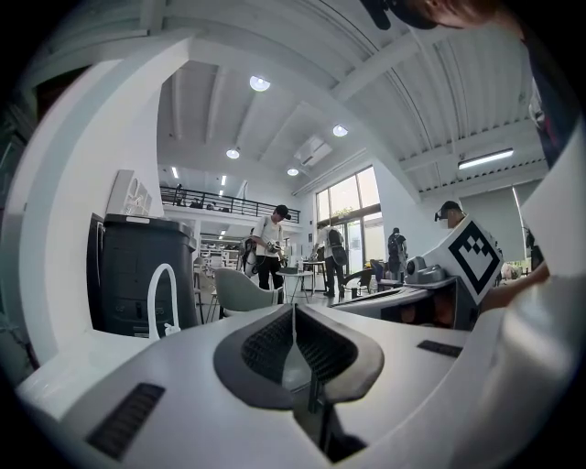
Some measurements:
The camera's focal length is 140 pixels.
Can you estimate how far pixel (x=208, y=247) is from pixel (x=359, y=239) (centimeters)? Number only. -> 595.2
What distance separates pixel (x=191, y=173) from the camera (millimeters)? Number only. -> 4750
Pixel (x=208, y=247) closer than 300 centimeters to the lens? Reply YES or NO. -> NO.
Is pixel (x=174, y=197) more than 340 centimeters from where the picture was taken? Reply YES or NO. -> YES.
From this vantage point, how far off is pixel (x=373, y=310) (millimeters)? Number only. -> 107
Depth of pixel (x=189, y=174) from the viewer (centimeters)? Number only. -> 474.6
